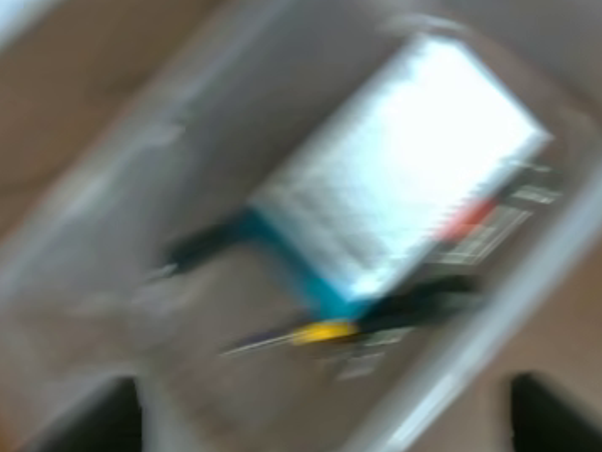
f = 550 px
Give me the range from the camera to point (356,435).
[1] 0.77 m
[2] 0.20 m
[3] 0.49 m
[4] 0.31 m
[4]

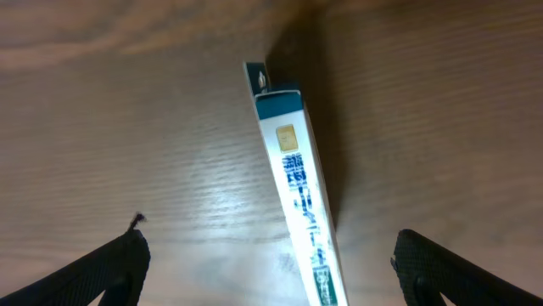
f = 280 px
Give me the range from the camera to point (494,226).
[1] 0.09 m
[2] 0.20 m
[2]

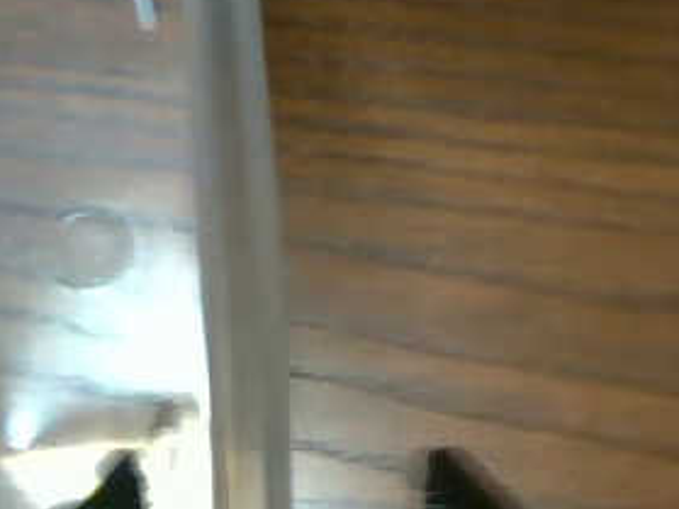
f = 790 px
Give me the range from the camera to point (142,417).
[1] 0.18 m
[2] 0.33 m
[1]

